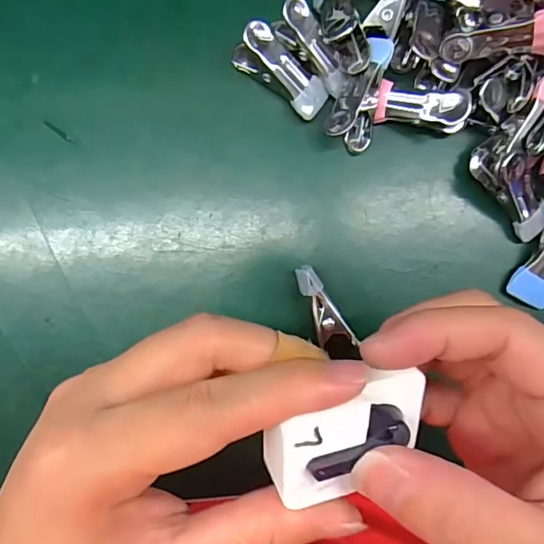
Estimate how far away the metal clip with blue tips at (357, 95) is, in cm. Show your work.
Opposite edges: (379, 35), (349, 153)
Physical size ≈ 5.8 cm
Size in the image = √((379 - 349)² + (153 - 35)²) = 122 px
Focal length ≈ 510 px
Distance from the camera = focal length × physical size / size in the image = 510 × 5.8 / 122 = 24.2 cm
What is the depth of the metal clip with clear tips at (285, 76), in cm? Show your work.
Opposite edges: (242, 35), (327, 99)
Physical size ≈ 5.3 cm
Size in the image = √((327 - 242)² + (99 - 35)²) = 106 px
Distance from the camera = focal length × physical size / size in the image = 510 × 5.3 / 106 = 25.5 cm
